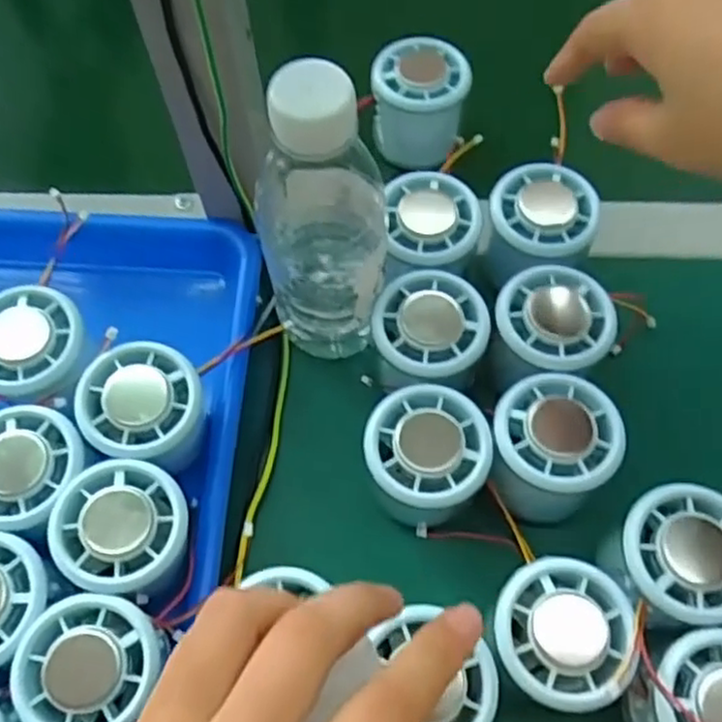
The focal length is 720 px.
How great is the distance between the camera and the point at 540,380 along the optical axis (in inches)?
13.27

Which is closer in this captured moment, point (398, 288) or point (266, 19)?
point (398, 288)

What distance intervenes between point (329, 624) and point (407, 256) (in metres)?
0.213

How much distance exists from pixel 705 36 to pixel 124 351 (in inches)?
10.56

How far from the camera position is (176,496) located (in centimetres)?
31.9

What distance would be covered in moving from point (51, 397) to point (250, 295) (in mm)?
116

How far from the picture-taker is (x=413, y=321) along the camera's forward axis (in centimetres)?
34.9

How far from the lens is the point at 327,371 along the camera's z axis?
406 millimetres

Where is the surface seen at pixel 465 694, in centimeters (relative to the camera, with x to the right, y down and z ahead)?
(4.1, 13.2, 28.3)

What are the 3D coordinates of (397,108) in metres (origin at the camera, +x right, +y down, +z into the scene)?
(0.022, -0.152, 0.430)

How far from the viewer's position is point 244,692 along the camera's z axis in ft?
0.637

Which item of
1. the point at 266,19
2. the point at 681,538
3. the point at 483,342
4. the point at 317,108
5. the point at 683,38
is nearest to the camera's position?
the point at 683,38

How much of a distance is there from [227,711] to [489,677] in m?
0.131

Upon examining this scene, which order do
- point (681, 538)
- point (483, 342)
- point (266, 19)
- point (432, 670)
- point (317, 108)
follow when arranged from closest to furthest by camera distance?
point (432, 670), point (317, 108), point (681, 538), point (483, 342), point (266, 19)

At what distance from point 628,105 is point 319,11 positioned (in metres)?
0.539

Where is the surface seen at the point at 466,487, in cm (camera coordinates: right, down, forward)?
(4.7, 5.6, 31.9)

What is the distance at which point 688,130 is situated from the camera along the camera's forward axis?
0.767ft

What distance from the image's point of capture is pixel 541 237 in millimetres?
372

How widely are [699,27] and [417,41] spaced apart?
24.8 centimetres

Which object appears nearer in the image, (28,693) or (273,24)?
(28,693)

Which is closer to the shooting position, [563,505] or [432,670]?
[432,670]

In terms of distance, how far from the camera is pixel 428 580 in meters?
0.385

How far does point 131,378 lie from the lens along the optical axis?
33.1 centimetres
